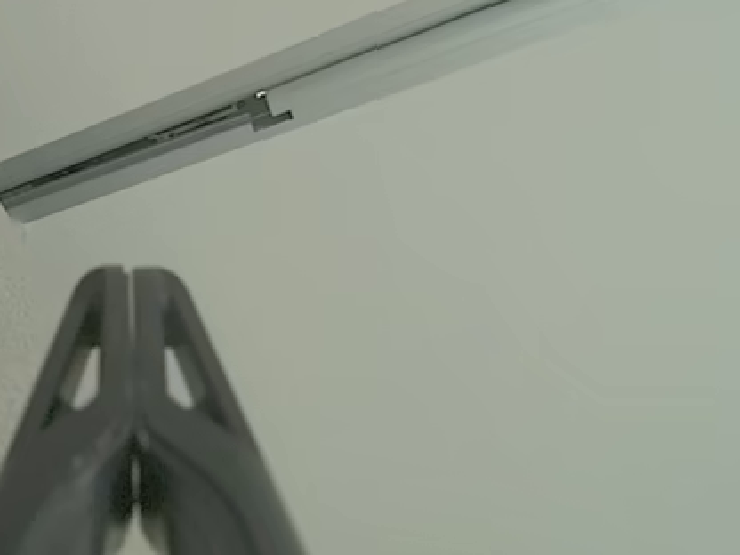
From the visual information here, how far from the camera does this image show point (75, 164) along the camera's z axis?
76.3cm

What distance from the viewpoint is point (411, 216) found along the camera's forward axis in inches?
33.04

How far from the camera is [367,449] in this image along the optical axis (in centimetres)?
99.3

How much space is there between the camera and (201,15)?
0.702m

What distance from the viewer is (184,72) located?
2.387 feet

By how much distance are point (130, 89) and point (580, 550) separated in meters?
0.776

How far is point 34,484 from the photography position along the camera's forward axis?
0.070 metres

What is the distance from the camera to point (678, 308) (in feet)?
3.129

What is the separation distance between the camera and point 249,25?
0.716m

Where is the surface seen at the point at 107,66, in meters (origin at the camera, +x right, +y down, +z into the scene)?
(-0.221, -0.181, 0.709)

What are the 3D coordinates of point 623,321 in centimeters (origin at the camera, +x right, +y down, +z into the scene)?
(24.0, 4.1, 95.1)

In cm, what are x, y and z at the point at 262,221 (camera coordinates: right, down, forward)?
(-10.2, -5.3, 81.5)

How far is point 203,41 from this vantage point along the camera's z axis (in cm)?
71.4

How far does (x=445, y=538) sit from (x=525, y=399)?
22.0cm
